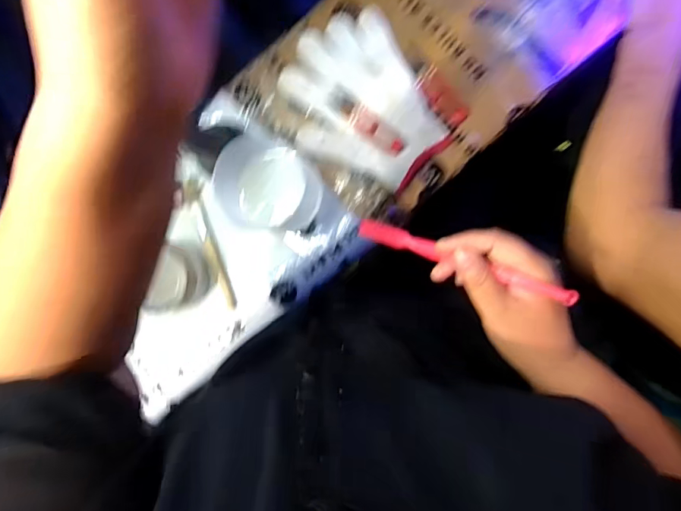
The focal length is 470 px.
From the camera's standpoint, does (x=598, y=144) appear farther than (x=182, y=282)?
No

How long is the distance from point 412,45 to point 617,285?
0.326 m

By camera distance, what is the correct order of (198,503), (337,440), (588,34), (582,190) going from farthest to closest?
(588,34) → (582,190) → (337,440) → (198,503)

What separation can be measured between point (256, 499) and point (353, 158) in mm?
392

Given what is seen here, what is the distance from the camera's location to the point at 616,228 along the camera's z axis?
1.312 feet

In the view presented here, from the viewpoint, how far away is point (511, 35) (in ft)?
1.711

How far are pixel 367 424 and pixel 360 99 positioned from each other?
38.0 cm

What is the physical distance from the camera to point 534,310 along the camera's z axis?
0.340m

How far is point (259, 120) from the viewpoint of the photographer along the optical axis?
0.562 meters

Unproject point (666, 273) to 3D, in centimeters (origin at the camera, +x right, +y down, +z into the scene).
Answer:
(24.6, 1.4, 35.8)

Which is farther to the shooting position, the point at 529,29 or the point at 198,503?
the point at 529,29

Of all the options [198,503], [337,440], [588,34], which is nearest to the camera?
[198,503]

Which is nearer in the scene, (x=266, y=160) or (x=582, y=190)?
(x=582, y=190)

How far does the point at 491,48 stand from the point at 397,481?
0.460 metres

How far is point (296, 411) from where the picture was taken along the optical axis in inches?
10.35

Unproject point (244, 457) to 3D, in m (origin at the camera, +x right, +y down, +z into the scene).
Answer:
(-0.050, 0.105, 0.242)

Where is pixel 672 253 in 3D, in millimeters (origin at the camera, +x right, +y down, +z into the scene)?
(247, -1, 353)

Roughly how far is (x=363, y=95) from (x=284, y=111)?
9.4cm

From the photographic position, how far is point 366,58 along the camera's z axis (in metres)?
0.539

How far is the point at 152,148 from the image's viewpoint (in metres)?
0.207

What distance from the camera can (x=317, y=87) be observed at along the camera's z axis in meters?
0.547

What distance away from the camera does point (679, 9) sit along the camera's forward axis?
0.456m

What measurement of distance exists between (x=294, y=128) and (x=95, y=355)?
0.362 metres
